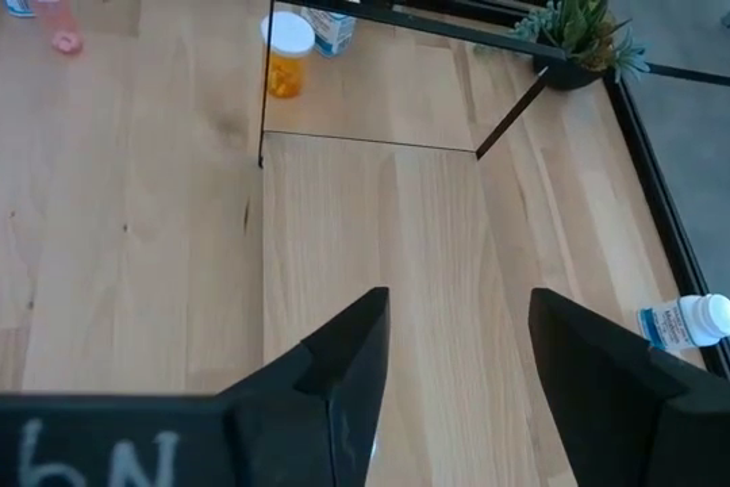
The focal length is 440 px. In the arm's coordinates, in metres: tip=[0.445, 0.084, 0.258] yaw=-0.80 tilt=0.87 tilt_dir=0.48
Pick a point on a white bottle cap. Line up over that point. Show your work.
White bottle cap: at (721, 311)
Where the gripper would land: (318, 413)
Error right in the image ≈ 0.356 m
Error up in the image ≈ 0.093 m
Image right, in the arm's axes = (cos(yaw), sin(yaw)) = (cos(-0.80), sin(-0.80)) = (0.697, -0.717)
Image up, in the arm's axes = (-sin(yaw), cos(yaw)) = (0.717, 0.697)
Move = error right * image right + error up * image up = 0.356 * (0.697, -0.717) + 0.093 * (0.717, 0.697) = (0.315, -0.190) m
Goal = tip + move = (0.445, 0.084) + (0.315, -0.190) = (0.760, -0.106) m
Distance to move = sqrt(0.315^2 + (-0.190)^2) = 0.368 m
Already lined up (within 0.02 m)? 0.368 >= 0.02, so no
